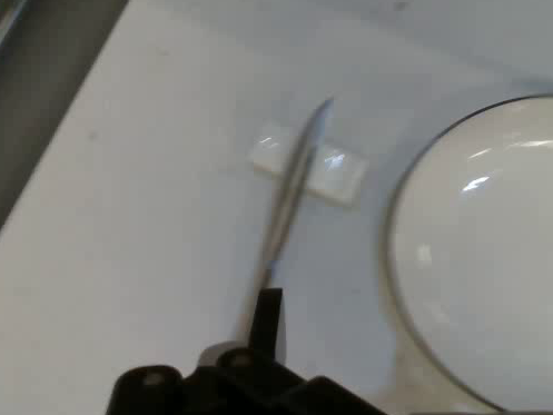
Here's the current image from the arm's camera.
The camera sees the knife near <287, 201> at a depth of 43.1 centimeters.
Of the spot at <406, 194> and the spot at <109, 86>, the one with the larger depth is the spot at <109, 86>.
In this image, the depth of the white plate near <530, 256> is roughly 39.7 centimeters.
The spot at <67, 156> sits 47.7 centimeters from the camera.
